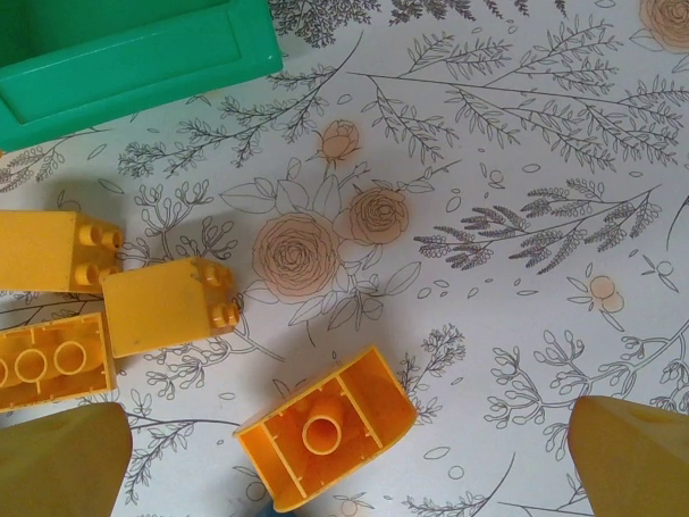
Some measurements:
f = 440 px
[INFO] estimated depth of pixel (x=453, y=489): 187 mm
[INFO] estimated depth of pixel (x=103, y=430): 85 mm
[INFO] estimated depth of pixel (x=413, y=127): 205 mm
